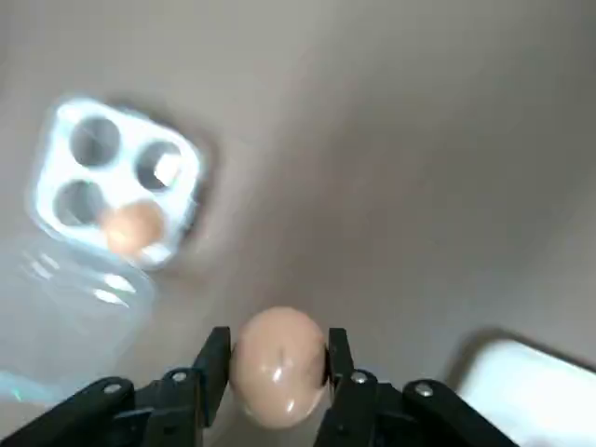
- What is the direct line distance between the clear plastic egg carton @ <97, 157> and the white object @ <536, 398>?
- ~44.4cm
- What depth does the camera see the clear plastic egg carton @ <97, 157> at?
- ~27.2cm
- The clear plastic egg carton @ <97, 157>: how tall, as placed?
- ~3.5cm
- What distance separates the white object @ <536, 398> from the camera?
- ~34.3cm
